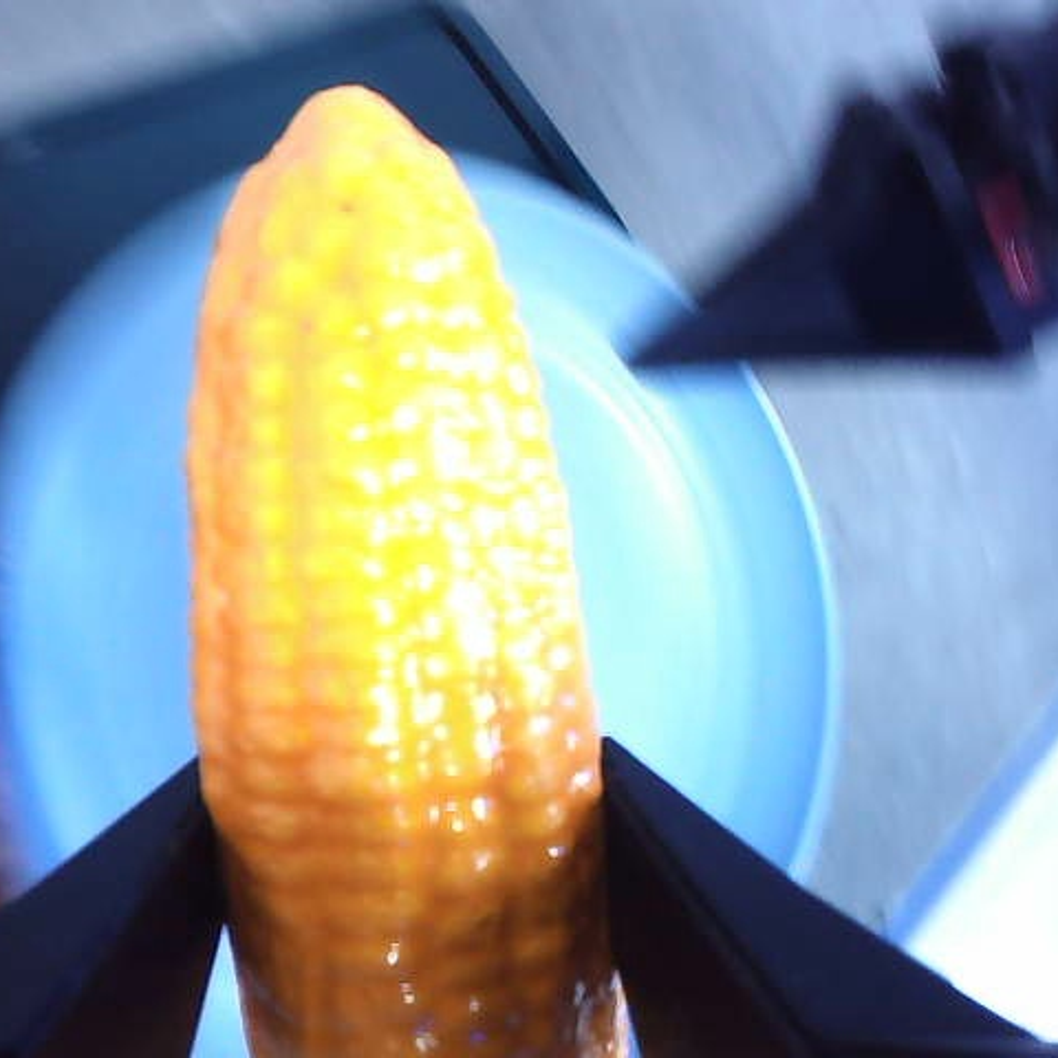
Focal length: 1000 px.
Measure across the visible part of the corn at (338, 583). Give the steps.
Physical size ≈ 3.7 cm
Opposite edges: (195, 597), (572, 562)
Size in the image = sqrt((572 - 195)^2 + (597 - 562)^2) = 379 px
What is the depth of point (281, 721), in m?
0.089
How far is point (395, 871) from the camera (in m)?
0.087
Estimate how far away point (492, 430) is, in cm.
9.6
